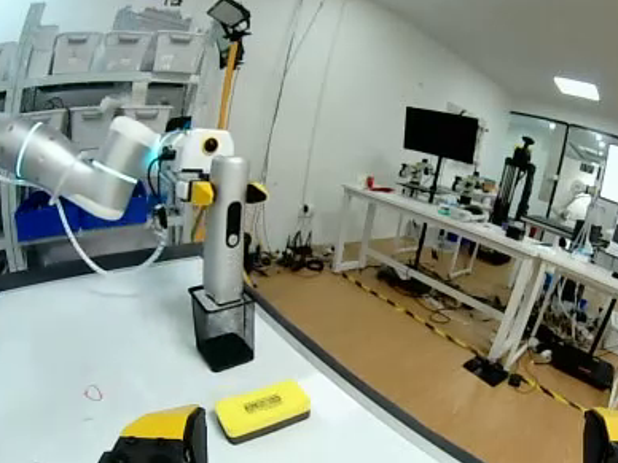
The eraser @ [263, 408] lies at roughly 0.34 m from the camera.
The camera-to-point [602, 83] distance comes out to 2.65 m.
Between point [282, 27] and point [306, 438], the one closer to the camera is point [306, 438].
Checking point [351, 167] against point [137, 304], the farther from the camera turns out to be point [351, 167].
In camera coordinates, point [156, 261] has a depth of 0.76 m.
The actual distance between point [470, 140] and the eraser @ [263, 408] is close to 2.35 m.
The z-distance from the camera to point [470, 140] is 2.16 m.
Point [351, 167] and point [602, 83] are 3.35 m apart.
